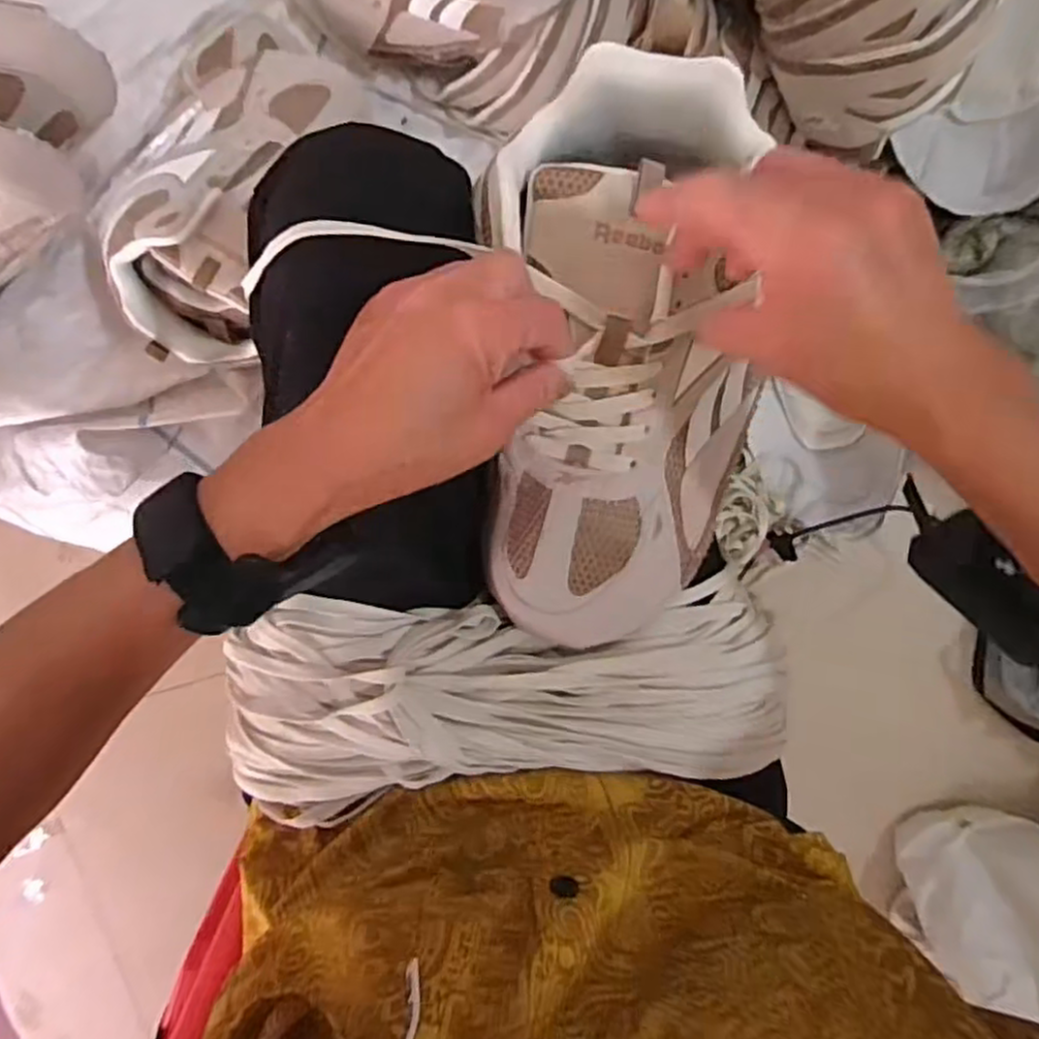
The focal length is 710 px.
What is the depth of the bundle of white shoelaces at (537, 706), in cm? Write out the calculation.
Edges: (228, 717), (779, 681)
Actual span ~ 28.6 cm
Span in the image = sqrt((779 - 228)**2 + (717 - 681)**2) = 552 px
Depth = focal length * actual span / span in the image = 710 * 28.6 / 552 = 36.8 cm
